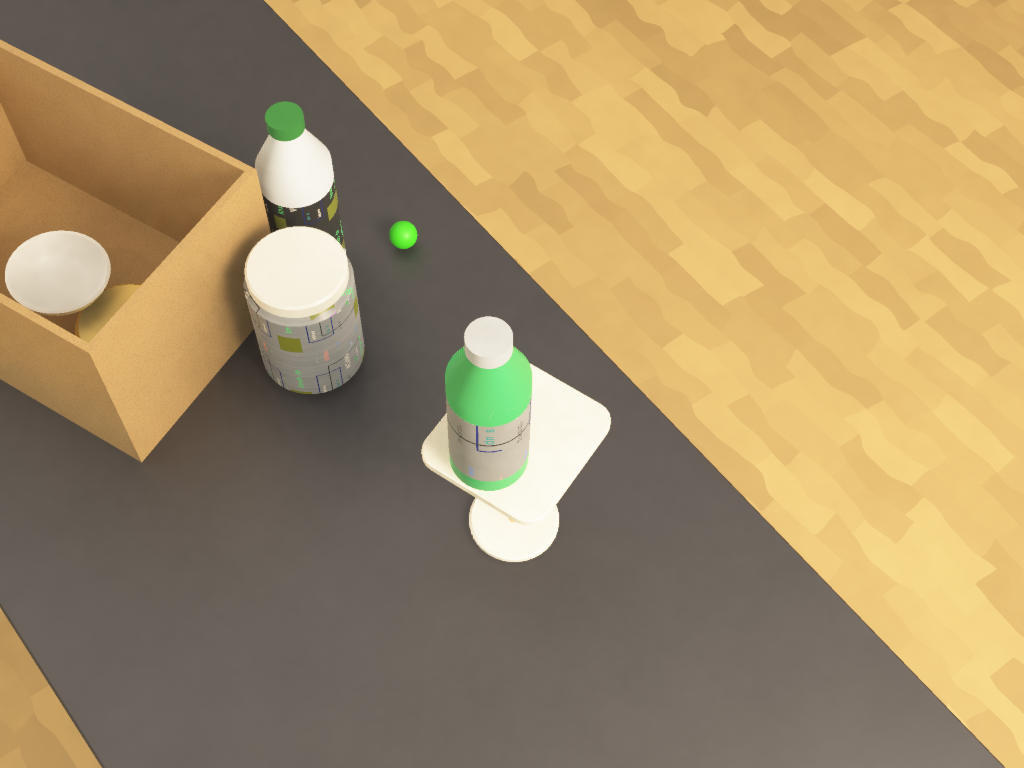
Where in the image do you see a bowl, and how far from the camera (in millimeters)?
(57, 272), 1176 millimeters

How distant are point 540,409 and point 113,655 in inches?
14.97

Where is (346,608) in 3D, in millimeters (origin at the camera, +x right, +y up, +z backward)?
(-129, -175, -1063)

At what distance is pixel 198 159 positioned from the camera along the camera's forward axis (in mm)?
1094

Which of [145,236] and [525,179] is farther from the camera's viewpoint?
[525,179]

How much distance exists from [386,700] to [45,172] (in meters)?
0.610

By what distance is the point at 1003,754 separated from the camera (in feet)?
5.627

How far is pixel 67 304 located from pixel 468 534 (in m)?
0.398

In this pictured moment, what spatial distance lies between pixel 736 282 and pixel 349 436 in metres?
1.074

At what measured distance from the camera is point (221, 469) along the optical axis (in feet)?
3.686

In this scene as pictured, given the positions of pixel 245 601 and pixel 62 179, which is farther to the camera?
pixel 62 179

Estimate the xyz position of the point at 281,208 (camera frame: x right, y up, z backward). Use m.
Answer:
(-0.190, 0.145, -1.124)

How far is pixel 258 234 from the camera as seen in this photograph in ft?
3.679

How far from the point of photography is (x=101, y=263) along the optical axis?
1170 millimetres

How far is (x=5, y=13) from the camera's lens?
138.5cm

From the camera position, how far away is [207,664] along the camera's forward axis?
103.8 centimetres

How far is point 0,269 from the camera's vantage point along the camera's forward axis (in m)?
1.220

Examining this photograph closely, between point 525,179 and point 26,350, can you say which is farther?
point 525,179

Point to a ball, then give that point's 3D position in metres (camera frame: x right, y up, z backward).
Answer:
(403, 234), at (-0.097, 0.134, -1.220)
